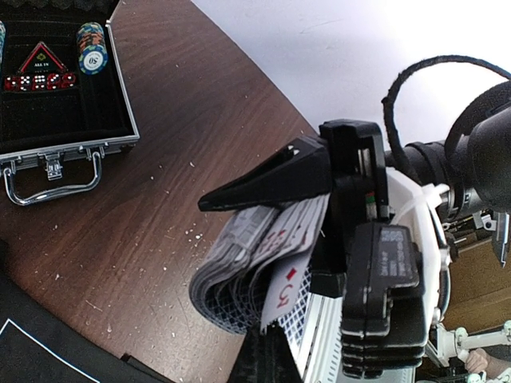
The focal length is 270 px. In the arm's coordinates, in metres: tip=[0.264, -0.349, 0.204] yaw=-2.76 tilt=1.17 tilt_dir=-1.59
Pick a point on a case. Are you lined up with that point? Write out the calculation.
Case: pixel (50, 128)
Going straight down, the gripper lands at: (265, 336)
Offset right in the picture ≈ -0.150 m
Offset up in the picture ≈ 0.174 m
Picture right, in the arm's axes = (cos(yaw), sin(yaw)) = (cos(-2.76), sin(-2.76)) = (-0.928, -0.372)
Picture up, in the arm's axes = (-sin(yaw), cos(yaw)) = (0.372, -0.928)
Move = offset right · picture right + offset up · picture up = -0.150 · (-0.928, -0.372) + 0.174 · (0.372, -0.928) = (0.204, -0.106) m
Target = tip + move = (0.264, -0.349) + (0.204, -0.106) = (0.468, -0.455) m
Length of the move = √(0.204² + (-0.106)²) = 0.230 m
Lined up (within 0.02 m)? 0.230 ≥ 0.02, so no
